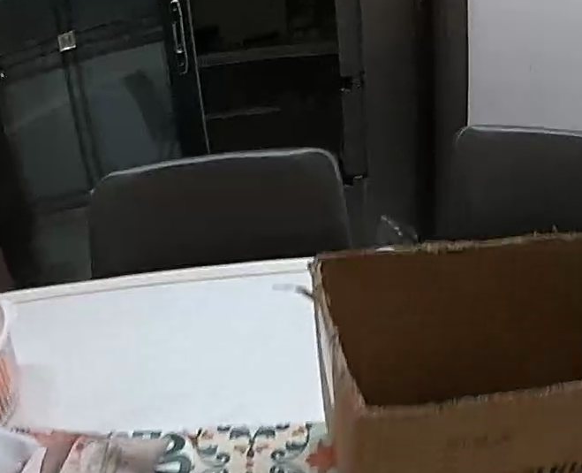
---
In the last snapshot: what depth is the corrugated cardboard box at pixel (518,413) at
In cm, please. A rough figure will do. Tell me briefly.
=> 21 cm.
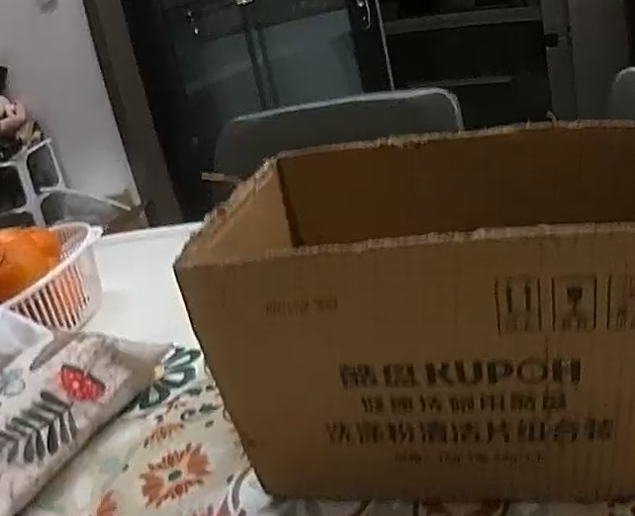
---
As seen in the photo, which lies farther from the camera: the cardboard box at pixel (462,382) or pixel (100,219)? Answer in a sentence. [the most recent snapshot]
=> It's pixel (100,219).
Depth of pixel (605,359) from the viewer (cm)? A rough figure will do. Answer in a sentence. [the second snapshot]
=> The depth is 22 cm.
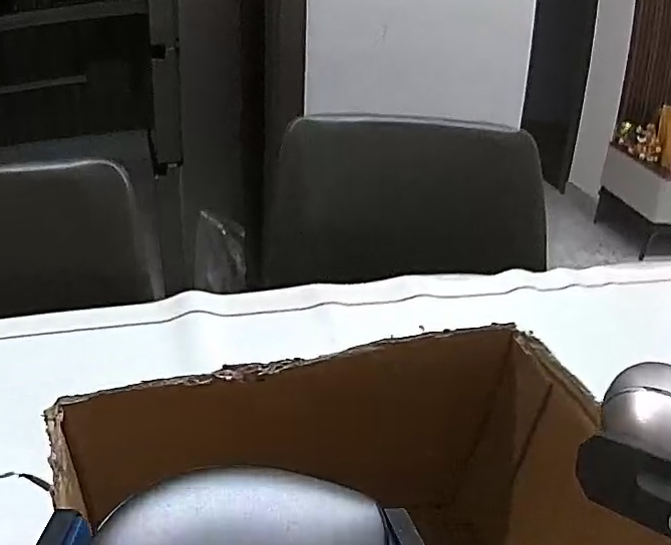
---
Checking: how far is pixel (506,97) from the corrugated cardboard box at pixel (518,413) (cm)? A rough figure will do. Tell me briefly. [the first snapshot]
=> ~135 cm
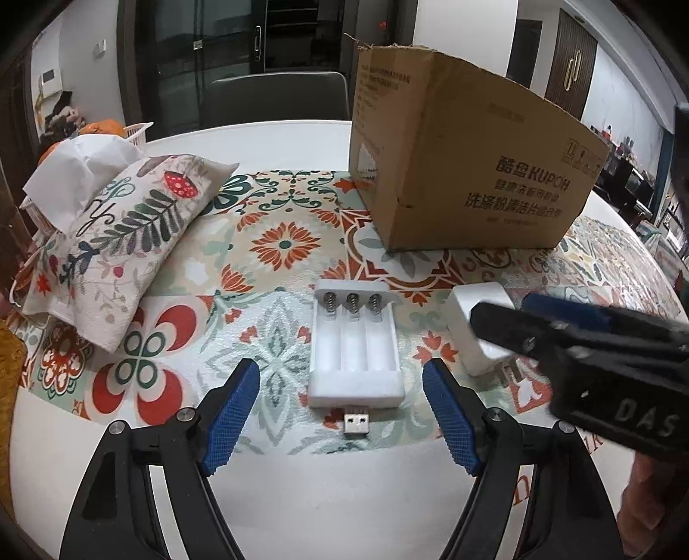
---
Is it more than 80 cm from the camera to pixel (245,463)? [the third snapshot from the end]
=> no
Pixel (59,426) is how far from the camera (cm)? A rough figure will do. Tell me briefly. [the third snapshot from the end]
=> Estimated at 39 cm.
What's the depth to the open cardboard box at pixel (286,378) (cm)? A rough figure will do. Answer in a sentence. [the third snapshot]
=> It's about 26 cm away.
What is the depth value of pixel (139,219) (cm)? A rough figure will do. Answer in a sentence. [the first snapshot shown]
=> Pixel (139,219) sits about 75 cm away.
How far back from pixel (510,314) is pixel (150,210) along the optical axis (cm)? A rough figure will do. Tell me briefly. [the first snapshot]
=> 39 cm behind.
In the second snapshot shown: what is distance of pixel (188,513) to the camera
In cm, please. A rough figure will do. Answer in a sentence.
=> It's about 32 cm away.
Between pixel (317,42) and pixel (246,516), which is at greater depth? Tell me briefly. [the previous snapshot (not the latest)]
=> Pixel (317,42), by depth.
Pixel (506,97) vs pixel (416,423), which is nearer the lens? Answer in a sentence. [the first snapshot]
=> Pixel (416,423) is nearer.
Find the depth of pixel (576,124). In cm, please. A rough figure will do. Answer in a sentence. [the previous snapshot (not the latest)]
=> I'd say 289 cm.
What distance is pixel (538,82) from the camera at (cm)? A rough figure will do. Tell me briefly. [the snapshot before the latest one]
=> 318 cm.
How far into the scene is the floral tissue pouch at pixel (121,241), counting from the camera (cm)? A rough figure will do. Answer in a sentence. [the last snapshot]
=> I'd estimate 13 cm.
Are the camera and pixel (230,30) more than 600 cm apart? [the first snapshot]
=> no
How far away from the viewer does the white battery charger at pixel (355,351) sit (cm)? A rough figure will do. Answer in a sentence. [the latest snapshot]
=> It's roughly 14 cm from the lens.
